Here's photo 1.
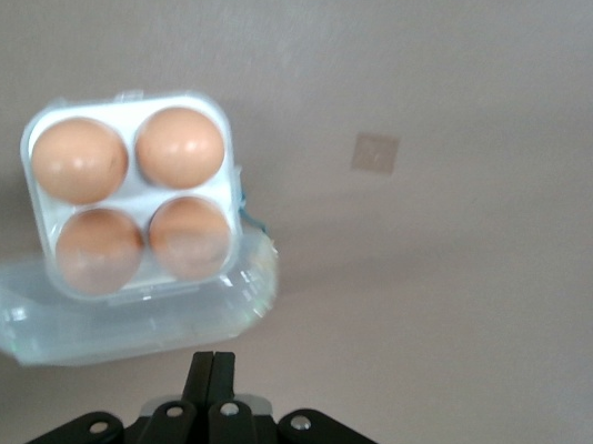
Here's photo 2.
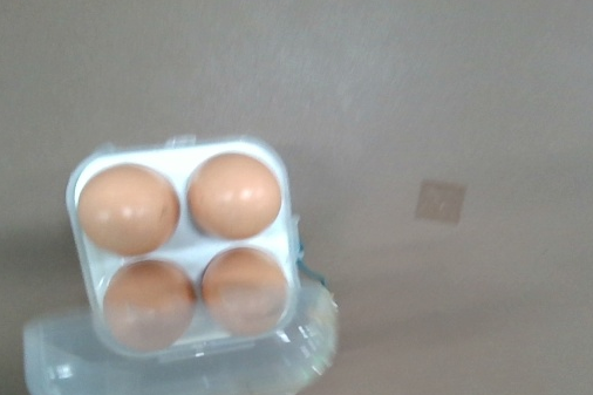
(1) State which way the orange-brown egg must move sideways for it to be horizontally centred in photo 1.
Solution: right
